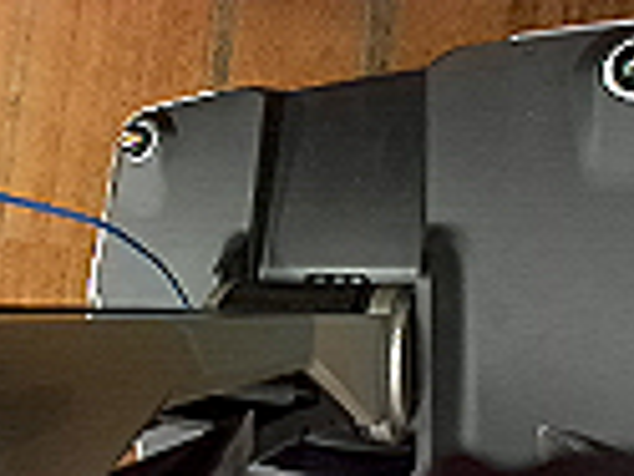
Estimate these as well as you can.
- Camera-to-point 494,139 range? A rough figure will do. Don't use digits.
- Four hundred one millimetres.
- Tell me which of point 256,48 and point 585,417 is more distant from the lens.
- Point 256,48.
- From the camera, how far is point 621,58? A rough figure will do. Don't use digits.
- Three hundred sixty-eight millimetres.
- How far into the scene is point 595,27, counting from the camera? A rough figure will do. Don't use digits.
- Three hundred eighty-seven millimetres.
